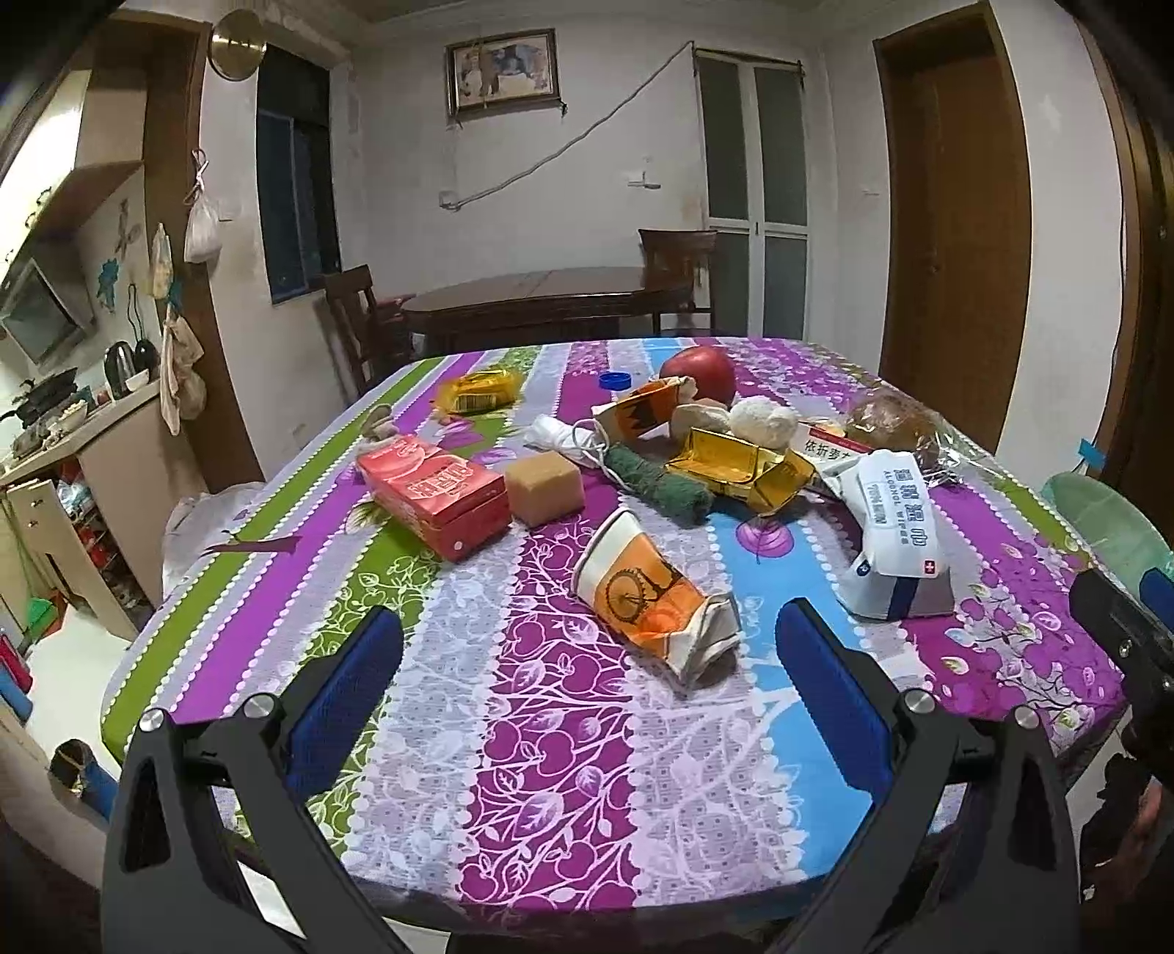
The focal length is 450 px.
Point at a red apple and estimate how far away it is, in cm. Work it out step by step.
Location: (703, 362)
Edge pixels: (665, 361), (735, 380)
Size in pixels = sqrt((735 - 665)^2 + (380 - 361)^2) = 73 px
True size ≈ 7.1 cm
Distance = focal length * true size / size in pixels = 450 * 7.1 / 73 = 43.8 cm
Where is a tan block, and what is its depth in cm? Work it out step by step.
Location: (544, 485)
Edge pixels: (535, 455), (553, 519)
Size in pixels = sqrt((553 - 535)^2 + (519 - 455)^2) = 66 px
True size ≈ 4.6 cm
Distance = focal length * true size / size in pixels = 450 * 4.6 / 66 = 31.4 cm
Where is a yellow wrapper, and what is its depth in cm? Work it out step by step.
Location: (478, 392)
Edge pixels: (435, 400), (521, 383)
Size in pixels = sqrt((521 - 435)^2 + (400 - 383)^2) = 88 px
True size ≈ 10.0 cm
Distance = focal length * true size / size in pixels = 450 * 10.0 / 88 = 51.1 cm
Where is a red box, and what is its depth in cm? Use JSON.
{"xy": [450, 501], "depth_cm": 25.8}
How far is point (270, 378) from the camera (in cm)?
136.5
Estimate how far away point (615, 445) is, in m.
0.34
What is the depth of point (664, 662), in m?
0.20
